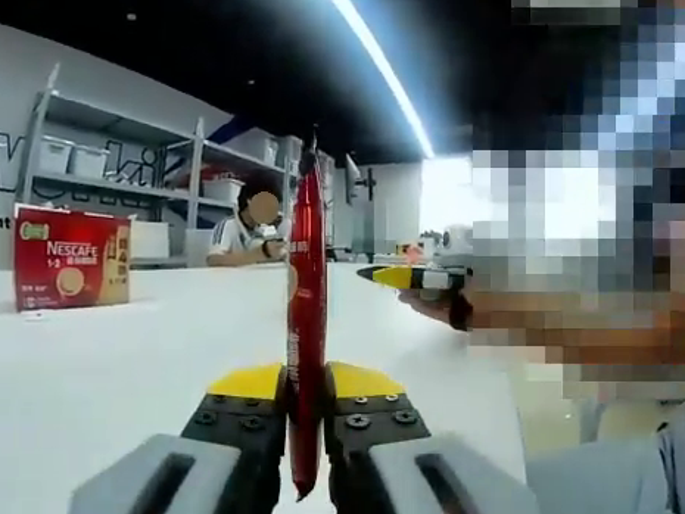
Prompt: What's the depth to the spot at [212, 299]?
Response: 0.67 m

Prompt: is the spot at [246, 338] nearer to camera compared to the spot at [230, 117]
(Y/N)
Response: Y

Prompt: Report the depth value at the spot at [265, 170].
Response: 3.62 m

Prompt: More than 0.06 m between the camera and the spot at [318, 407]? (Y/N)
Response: Y

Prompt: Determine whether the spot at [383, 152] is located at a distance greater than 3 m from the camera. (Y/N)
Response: Y

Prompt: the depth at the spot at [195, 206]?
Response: 2.45 m

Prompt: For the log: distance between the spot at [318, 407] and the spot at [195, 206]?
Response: 2.71 m

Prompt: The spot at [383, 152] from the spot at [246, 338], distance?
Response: 5.21 m

